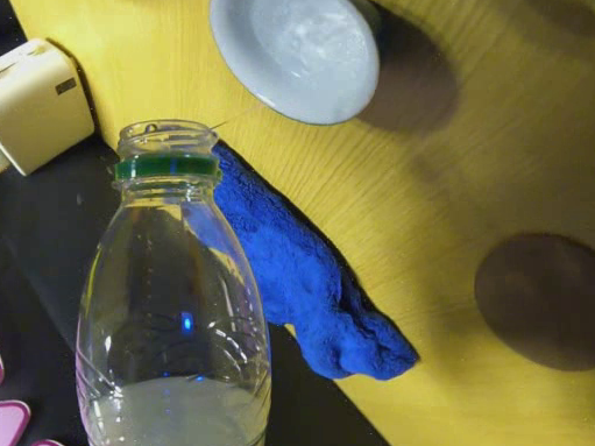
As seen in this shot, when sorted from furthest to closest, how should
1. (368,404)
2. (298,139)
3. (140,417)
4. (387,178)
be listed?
(368,404)
(298,139)
(387,178)
(140,417)

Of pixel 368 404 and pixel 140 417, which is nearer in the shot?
pixel 140 417

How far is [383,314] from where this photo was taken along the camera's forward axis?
30.2cm

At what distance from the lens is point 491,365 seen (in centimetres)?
22.3

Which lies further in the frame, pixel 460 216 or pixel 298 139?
pixel 298 139

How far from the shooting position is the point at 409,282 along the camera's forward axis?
255 mm

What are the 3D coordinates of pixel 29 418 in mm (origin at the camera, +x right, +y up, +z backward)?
(-293, -248, -291)

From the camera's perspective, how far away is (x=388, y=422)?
0.420 meters

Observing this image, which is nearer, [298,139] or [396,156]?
[396,156]

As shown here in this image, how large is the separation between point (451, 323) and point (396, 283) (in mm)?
52

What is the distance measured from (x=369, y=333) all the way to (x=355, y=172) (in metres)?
0.151

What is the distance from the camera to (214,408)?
0.284 feet

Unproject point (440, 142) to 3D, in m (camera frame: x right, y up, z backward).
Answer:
(0.072, 0.046, -0.171)

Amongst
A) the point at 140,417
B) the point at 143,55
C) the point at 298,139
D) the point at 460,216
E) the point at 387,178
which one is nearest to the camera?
the point at 140,417

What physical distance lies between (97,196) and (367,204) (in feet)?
1.468

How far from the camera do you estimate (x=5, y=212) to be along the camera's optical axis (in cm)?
44.2

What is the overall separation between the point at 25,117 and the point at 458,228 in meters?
0.549

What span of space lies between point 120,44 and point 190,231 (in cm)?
36.0

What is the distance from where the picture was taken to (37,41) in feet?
1.368

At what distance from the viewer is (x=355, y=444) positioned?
0.435 metres

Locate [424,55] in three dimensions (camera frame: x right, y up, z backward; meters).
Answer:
(0.062, 0.085, -0.143)

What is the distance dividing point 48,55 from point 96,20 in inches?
5.95

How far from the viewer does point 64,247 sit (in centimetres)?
44.9
